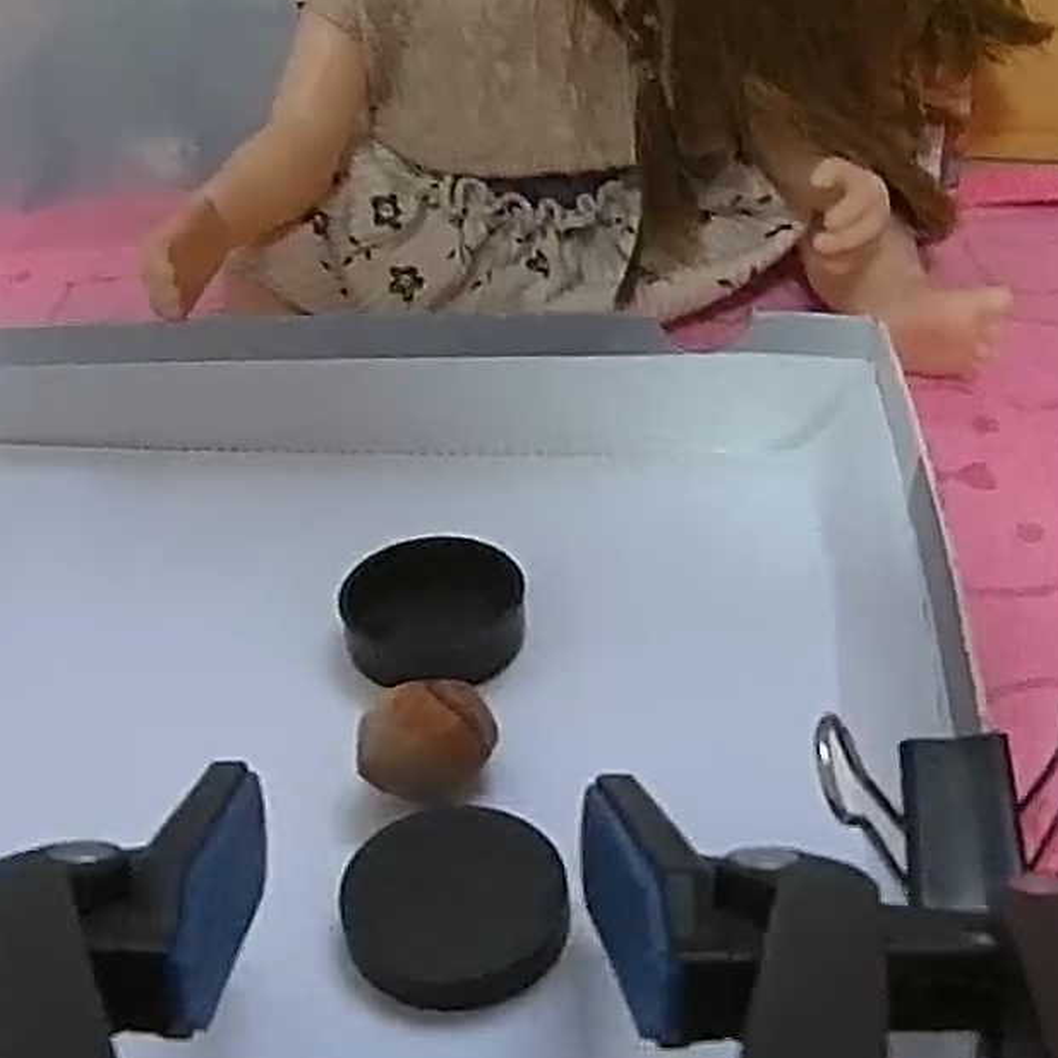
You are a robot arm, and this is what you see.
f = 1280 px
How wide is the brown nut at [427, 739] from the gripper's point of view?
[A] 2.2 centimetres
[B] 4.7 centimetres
A
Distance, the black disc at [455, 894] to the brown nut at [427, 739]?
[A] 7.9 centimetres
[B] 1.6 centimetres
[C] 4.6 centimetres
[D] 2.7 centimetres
D
